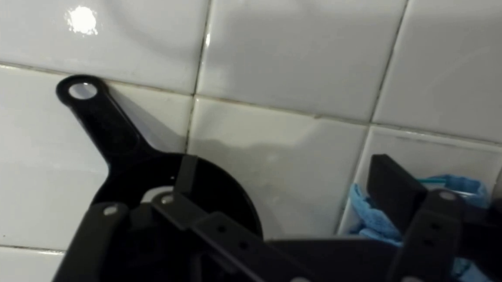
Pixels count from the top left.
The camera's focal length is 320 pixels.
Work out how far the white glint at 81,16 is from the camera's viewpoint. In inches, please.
6.4 in.

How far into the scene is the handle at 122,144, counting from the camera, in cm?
16.8 cm, roughly.

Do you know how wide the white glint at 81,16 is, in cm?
Close to 1.4 cm.

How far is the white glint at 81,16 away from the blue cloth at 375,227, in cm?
That's roughly 20.0 cm.

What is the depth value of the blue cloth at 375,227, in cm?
18.7 cm or so.

